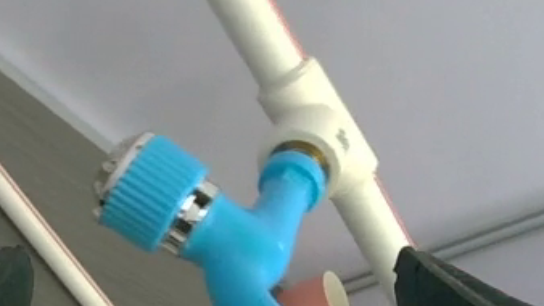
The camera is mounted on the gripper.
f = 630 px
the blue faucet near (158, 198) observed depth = 8 in
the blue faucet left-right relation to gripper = left
